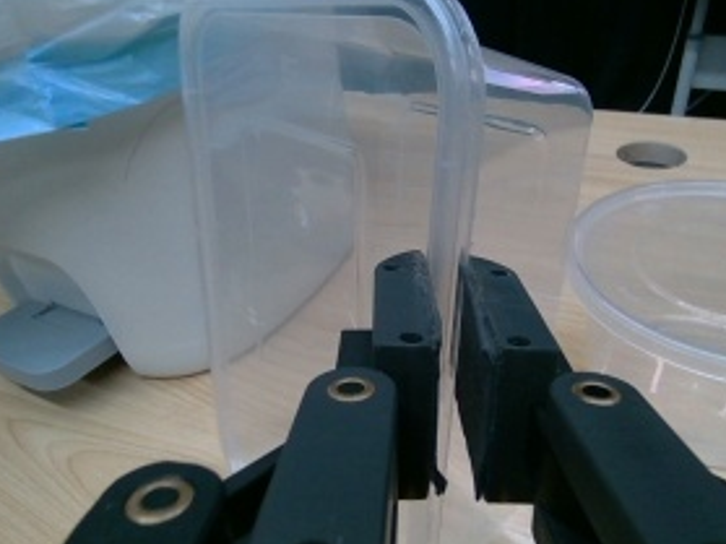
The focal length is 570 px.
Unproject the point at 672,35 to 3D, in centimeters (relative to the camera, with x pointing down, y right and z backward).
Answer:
(-73.3, 95.9, -170.1)

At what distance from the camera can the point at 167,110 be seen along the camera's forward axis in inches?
8.21

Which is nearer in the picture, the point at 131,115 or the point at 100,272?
the point at 131,115

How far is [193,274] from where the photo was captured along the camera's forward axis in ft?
0.815

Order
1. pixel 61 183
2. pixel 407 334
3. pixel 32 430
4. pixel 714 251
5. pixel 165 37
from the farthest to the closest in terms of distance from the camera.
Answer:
1. pixel 32 430
2. pixel 714 251
3. pixel 61 183
4. pixel 165 37
5. pixel 407 334

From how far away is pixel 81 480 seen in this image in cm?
23.5

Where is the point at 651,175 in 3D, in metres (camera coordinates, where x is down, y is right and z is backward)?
(-0.068, 0.204, -0.387)

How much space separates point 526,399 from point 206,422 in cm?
20.5

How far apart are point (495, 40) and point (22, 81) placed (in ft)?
6.402

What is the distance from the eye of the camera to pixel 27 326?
27.8cm

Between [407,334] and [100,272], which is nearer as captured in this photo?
[407,334]

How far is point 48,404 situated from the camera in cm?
27.5

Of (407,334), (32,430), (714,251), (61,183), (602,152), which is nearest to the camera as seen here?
(407,334)

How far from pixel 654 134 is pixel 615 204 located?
0.846 ft

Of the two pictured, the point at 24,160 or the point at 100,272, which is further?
the point at 100,272

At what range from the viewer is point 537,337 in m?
0.078

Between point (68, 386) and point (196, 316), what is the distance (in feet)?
0.266

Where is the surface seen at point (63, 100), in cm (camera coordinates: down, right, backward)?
(-5.2, -9.1, -17.8)

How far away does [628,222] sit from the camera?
231 millimetres

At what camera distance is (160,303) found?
0.816ft

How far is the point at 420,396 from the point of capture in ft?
0.260

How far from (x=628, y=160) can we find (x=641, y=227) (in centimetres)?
20.8
